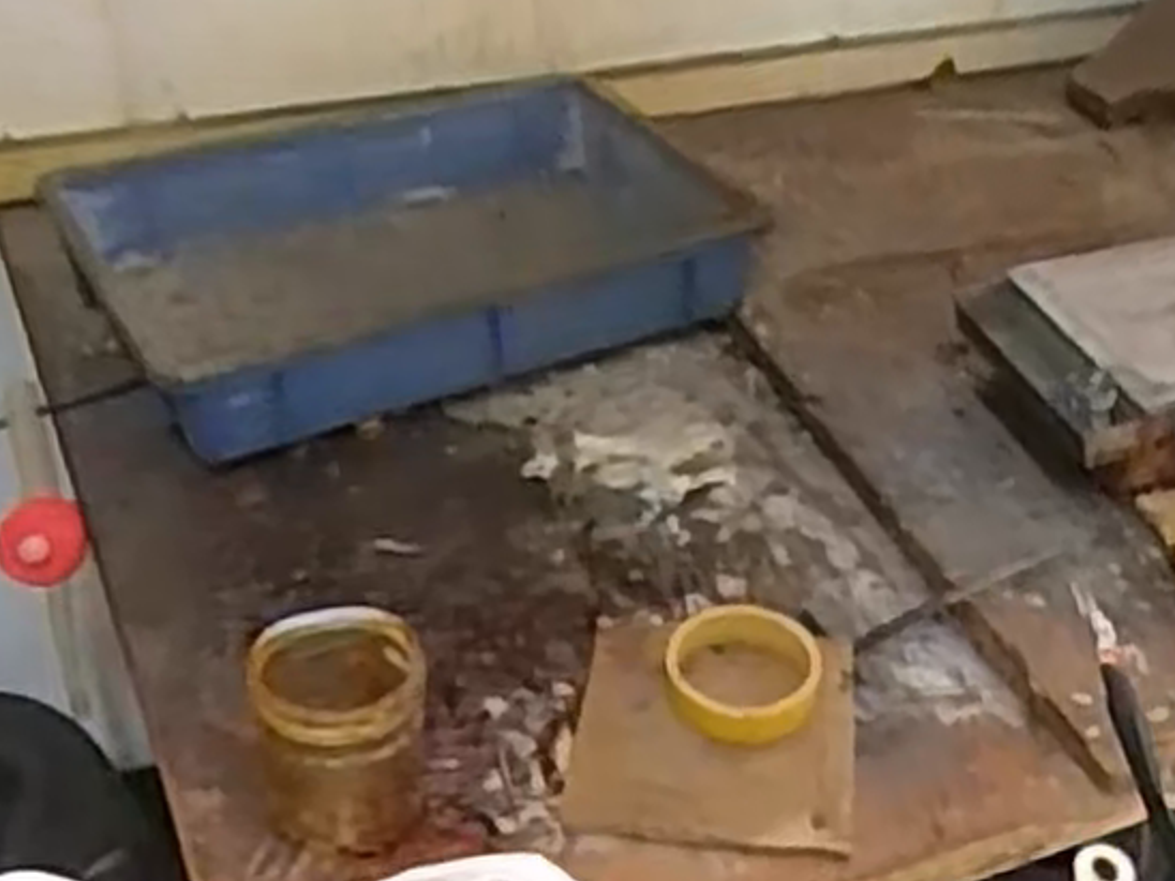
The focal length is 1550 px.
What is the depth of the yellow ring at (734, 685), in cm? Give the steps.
Endpoints: (663, 674), (825, 674)
Actual span ≈ 9.4 cm
Apparent span = 825 - 663 = 162 px
Depth = focal length · actual span / apparent span = 1550 · 9.4 / 162 = 89.9 cm
